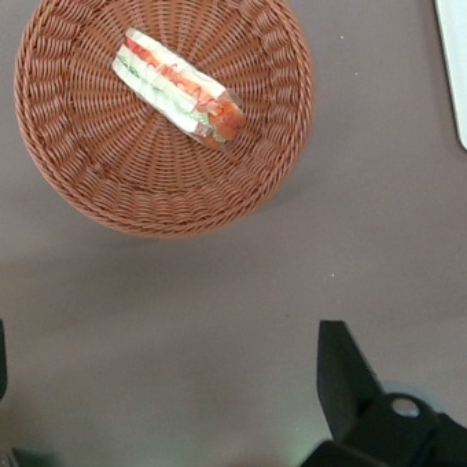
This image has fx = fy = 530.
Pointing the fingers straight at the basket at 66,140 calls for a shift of 132 millimetres left and 4 millimetres up.
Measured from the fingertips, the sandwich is 330 millimetres away.
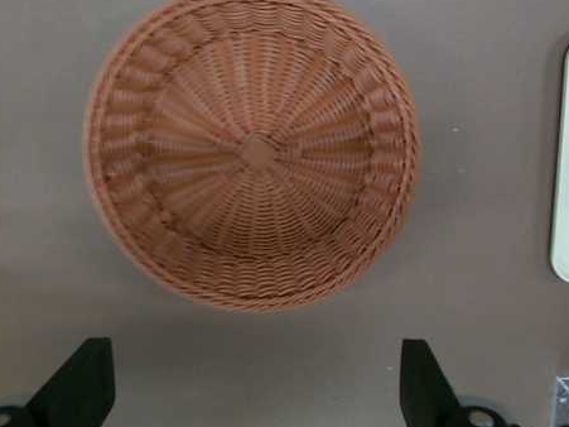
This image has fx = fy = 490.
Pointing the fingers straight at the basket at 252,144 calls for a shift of 29 millimetres left and 43 millimetres up.
